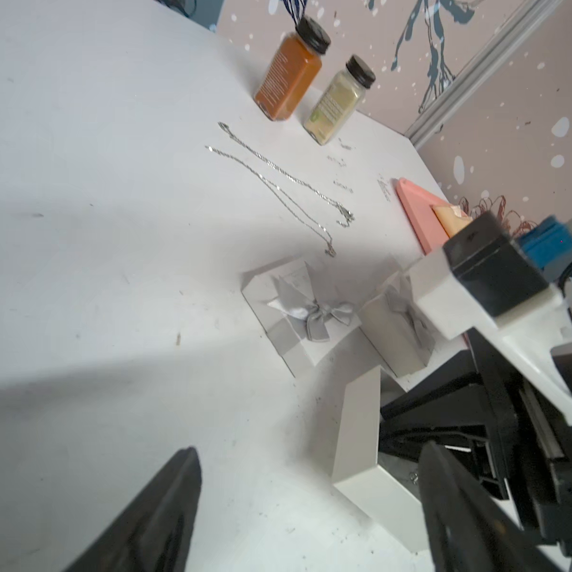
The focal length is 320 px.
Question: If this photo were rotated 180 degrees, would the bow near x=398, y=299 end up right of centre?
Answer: no

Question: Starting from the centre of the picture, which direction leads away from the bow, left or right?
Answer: left

